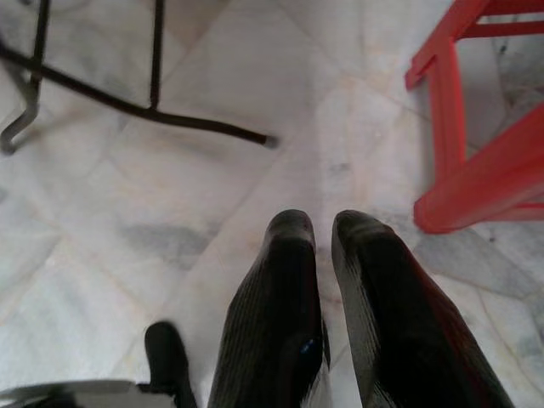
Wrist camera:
(1) What's the distance from my viewpoint to the spot at <30, 238> (cm)?
Solution: 74.6 cm.
(2) Is the separation between the spot at <354, 14> and the camera under 200 cm?
Solution: Yes.
(3) In this picture, how far from the camera is the spot at <363, 183> (cm)?
Solution: 67.9 cm.
(4) How far does the spot at <517, 314> lie from the point of view of this shot (cm)?
Solution: 60.8 cm.
(5) Depth reading at the spot at <311, 147> (cm)?
Solution: 71.0 cm.
(6) How much distance separates the camera from the spot at <360, 51> (cm)?
Solution: 75.5 cm.
(7) From where this photo was taken, how far away is the spot at <293, 143> (cm)?
Solution: 71.9 cm.
(8) Length of the straight line joining the spot at <360, 51> and the spot at <517, 314> (cm)?
Solution: 60.3 cm.
